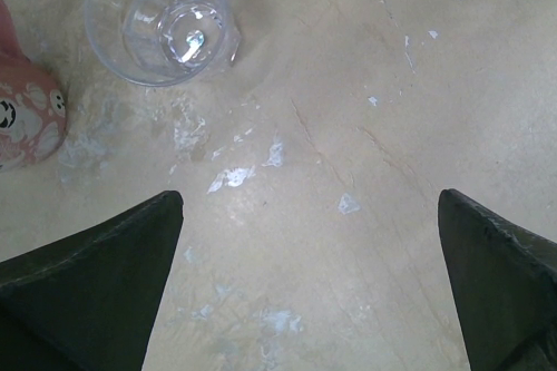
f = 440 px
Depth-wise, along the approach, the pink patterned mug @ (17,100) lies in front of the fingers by 12.1 centimeters.
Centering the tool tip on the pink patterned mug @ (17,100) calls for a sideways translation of 19.7 centimeters to the left.
